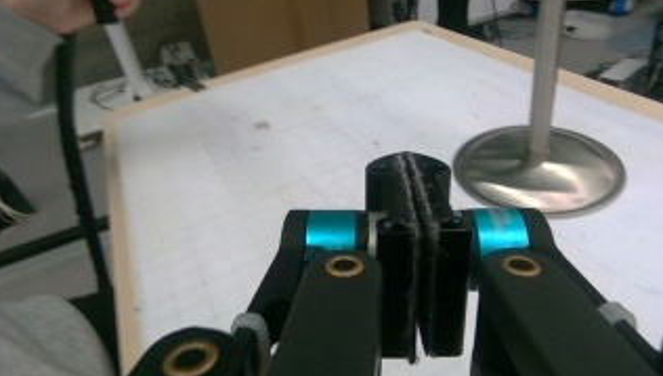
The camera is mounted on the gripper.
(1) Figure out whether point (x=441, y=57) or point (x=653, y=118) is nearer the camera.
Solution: point (x=653, y=118)
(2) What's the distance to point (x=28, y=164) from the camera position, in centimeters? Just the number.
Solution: 214.6
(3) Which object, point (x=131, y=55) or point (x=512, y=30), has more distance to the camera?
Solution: point (x=512, y=30)
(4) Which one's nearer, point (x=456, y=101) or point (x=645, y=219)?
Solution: point (x=645, y=219)
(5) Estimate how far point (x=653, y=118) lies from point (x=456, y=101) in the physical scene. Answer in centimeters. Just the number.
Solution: 20.6
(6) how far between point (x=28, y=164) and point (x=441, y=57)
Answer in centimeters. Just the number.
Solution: 214.6
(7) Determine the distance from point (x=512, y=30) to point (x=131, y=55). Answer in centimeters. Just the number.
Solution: 205.5
